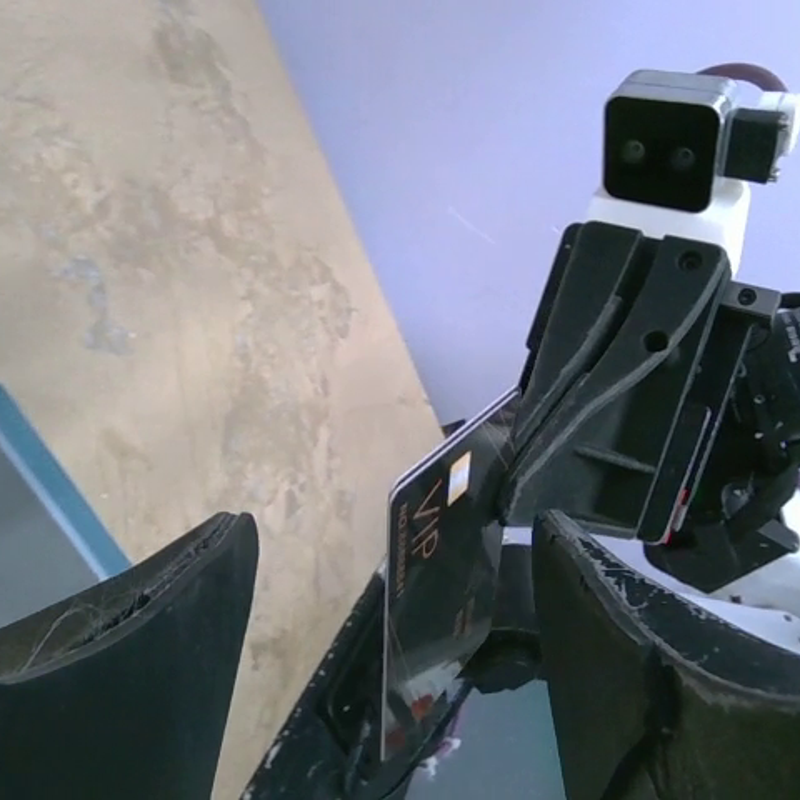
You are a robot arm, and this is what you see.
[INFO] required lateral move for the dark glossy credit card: right
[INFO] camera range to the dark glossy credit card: 6.5 inches
